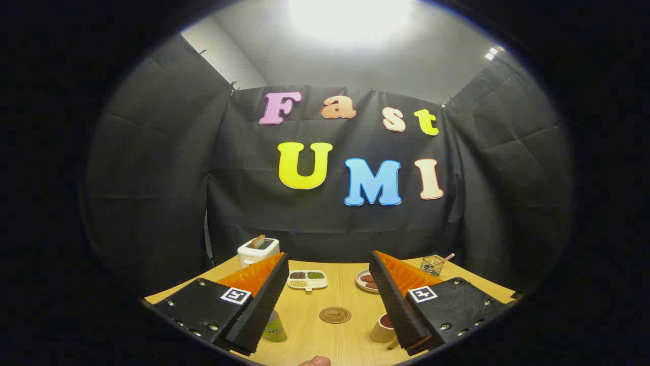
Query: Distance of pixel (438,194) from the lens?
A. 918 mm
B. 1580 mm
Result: A
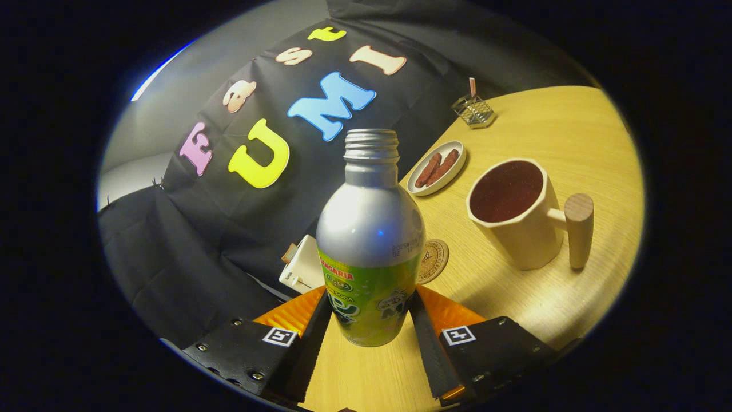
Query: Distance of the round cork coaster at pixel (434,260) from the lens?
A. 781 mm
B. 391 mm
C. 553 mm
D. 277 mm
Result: D
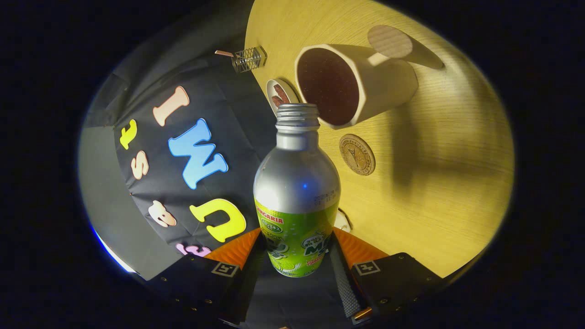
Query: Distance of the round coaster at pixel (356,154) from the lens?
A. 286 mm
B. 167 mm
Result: A
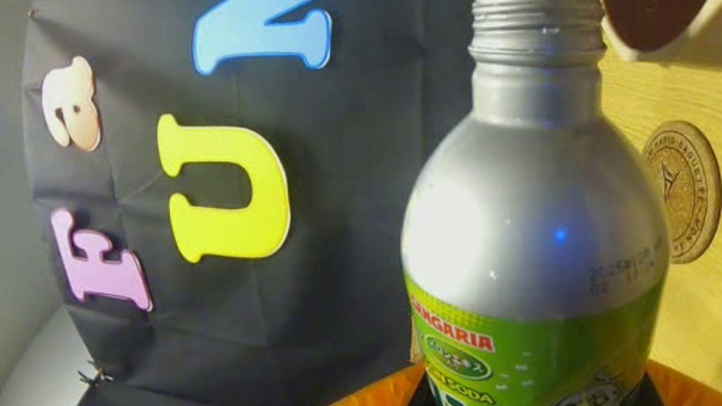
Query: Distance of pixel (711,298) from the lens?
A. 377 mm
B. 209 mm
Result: B
